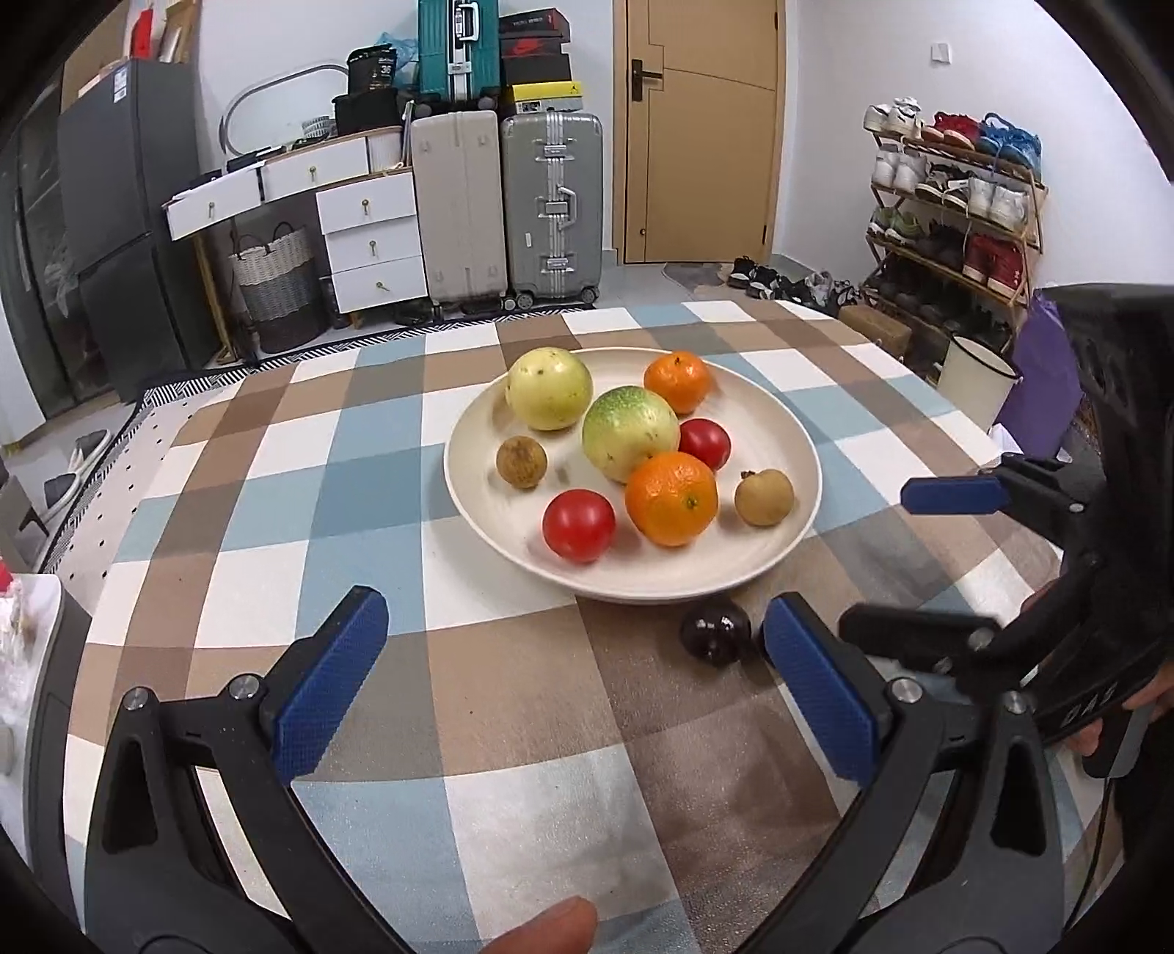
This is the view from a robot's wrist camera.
Query: what is distance of the cream plate to the camera
Result: 260 mm.
Query: How wide is the red tomato near (580, 518), for grasping purposes?
Result: 31 mm.
